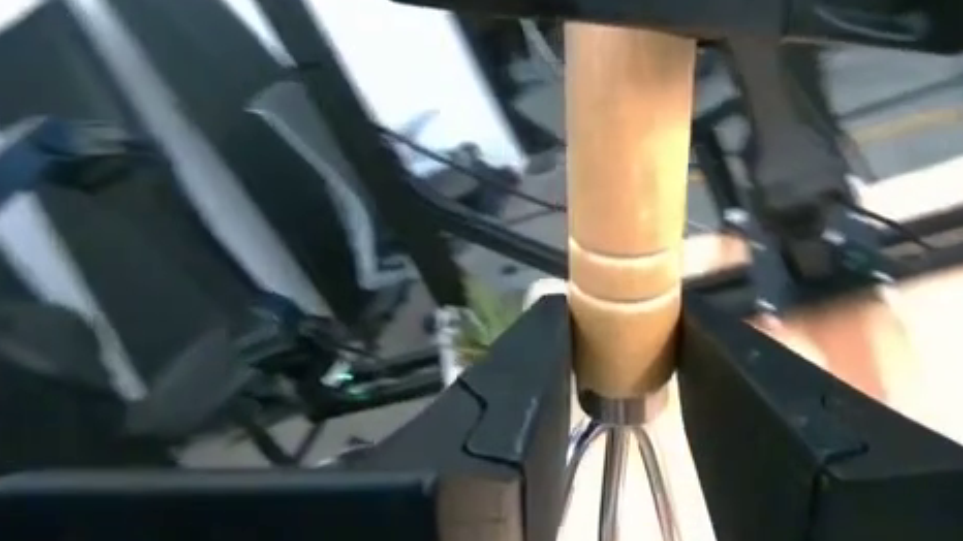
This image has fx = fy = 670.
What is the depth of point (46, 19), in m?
2.55
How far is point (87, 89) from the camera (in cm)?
259.6
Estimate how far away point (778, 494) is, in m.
0.07
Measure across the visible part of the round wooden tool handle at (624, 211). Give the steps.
Real span ≈ 1.6 cm
Endpoints: (569, 211), (685, 211)
Apparent span = 685 - 569 = 116 px
